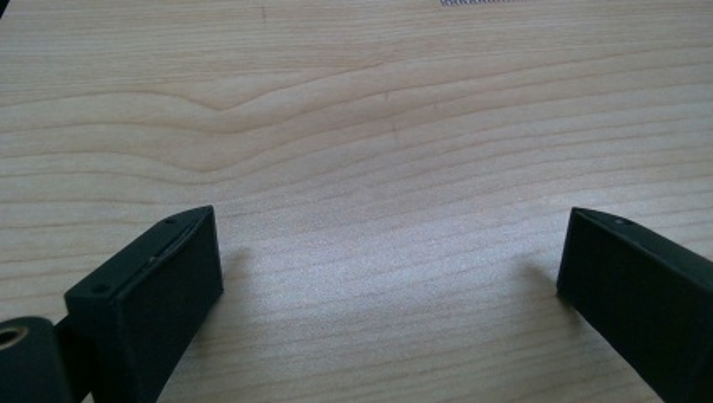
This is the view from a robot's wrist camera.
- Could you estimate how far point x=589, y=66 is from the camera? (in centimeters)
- 13.4 centimeters.
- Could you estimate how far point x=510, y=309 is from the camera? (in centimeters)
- 9.6 centimeters.
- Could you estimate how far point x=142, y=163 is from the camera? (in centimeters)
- 11.6 centimeters.
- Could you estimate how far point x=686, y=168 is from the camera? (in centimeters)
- 11.6 centimeters.
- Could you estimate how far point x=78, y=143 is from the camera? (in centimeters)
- 12.0 centimeters.
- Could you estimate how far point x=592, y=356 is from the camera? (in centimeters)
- 9.1 centimeters.
